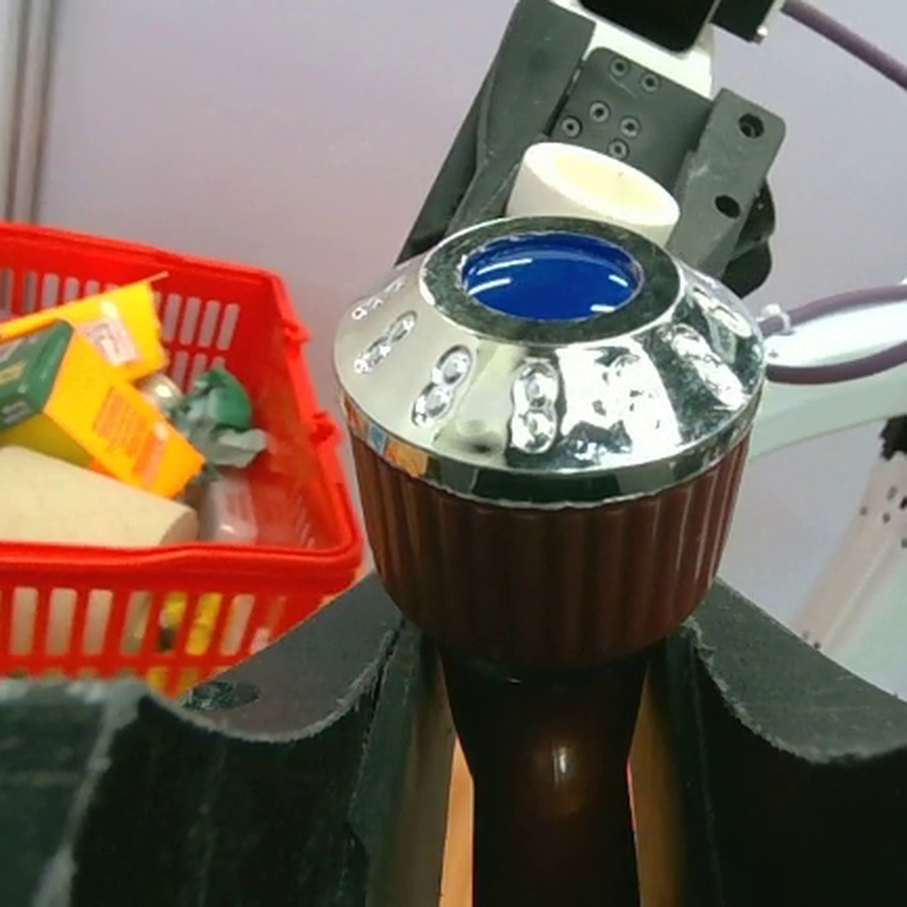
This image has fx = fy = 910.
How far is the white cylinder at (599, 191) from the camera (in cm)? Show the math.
True size ~ 3.4 cm
Opposite edges: (517, 176), (676, 205)
Apparent size = sqrt((676 - 517)**2 + (205 - 176)**2) = 162 px
Distance from the camera = focal length * true size / apparent size = 910 * 3.4 / 162 = 19.1 cm
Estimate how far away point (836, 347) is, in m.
0.418
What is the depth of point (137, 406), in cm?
57.7
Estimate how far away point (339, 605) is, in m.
0.099
